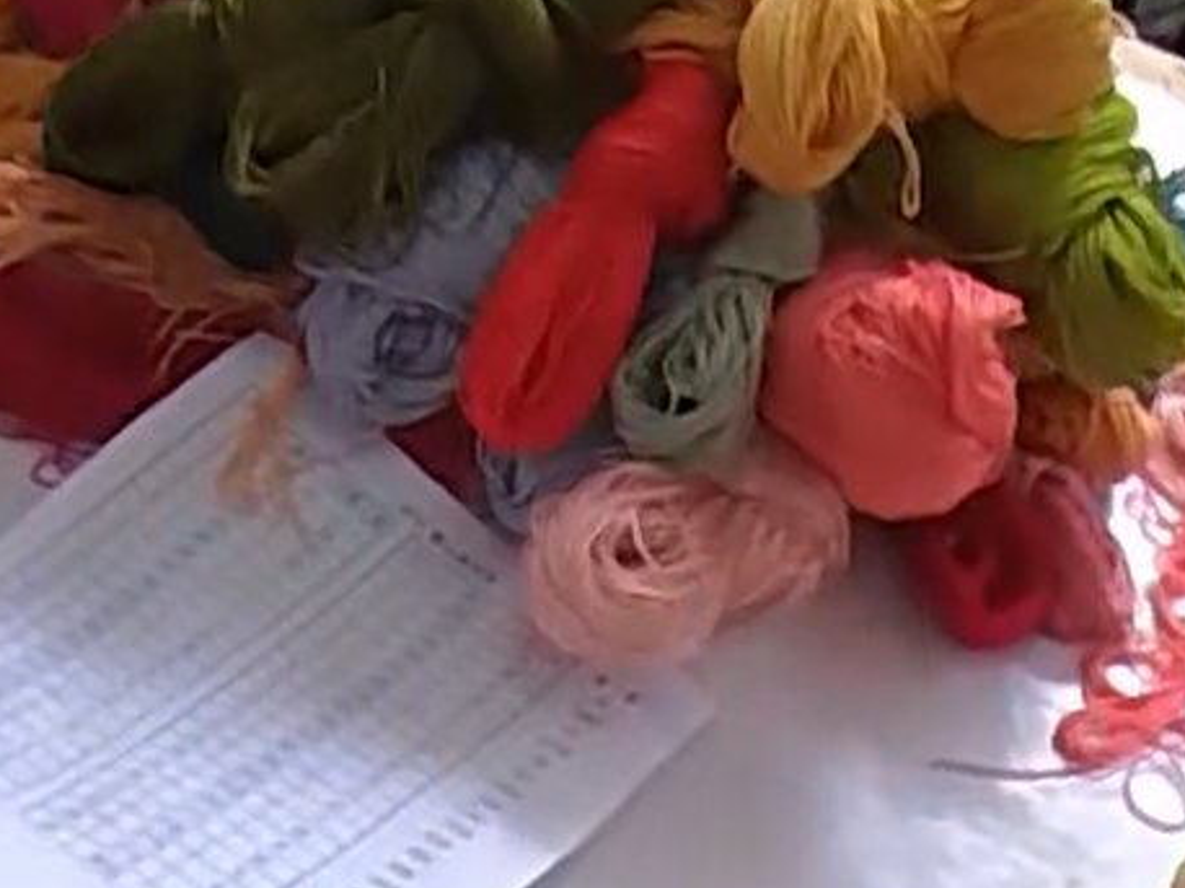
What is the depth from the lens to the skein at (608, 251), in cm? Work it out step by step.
Edges: (722, 76), (478, 436)
True size across the line of sight ≈ 13.7 cm
Size in pixels = √((722 - 478)² + (436 - 76)²) = 435 px
Focal length ≈ 1820 px
Distance from the camera = focal length · true size / size in pixels = 1820 · 13.7 / 435 = 57.3 cm
